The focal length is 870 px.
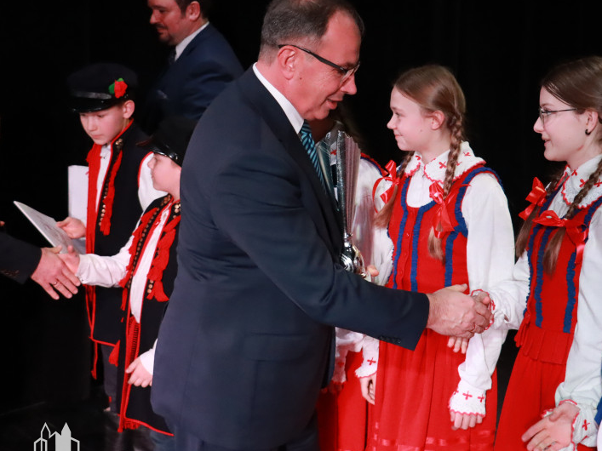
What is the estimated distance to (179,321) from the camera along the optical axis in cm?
210

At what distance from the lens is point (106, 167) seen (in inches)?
140

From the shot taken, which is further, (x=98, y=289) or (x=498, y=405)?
(x=498, y=405)

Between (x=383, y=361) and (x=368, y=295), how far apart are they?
2.44 ft

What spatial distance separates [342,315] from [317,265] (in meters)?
0.14

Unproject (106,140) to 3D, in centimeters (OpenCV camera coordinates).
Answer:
(-78, -34, 355)

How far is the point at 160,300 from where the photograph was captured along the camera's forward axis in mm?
2782

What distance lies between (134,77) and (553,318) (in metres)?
2.03

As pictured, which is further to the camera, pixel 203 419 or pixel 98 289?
pixel 98 289

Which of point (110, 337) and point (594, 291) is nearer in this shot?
point (594, 291)

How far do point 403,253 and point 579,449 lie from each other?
810 mm

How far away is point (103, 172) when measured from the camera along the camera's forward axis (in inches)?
141

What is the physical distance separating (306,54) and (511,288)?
0.93 m

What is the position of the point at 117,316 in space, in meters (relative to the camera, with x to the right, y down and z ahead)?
(-0.72, 0.36, 3.50)

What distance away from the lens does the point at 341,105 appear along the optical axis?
10.8ft

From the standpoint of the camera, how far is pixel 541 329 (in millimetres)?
2392

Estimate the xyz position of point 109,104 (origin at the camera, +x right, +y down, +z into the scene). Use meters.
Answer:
(-0.75, -0.48, 3.47)

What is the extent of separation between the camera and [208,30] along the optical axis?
4.07 m

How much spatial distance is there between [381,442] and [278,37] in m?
1.33

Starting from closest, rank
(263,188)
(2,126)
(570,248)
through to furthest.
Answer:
1. (263,188)
2. (570,248)
3. (2,126)

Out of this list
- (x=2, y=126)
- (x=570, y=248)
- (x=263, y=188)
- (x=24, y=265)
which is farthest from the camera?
(x=2, y=126)

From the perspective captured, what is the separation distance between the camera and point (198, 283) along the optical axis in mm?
2049

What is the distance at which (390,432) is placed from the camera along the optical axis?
2.70 meters
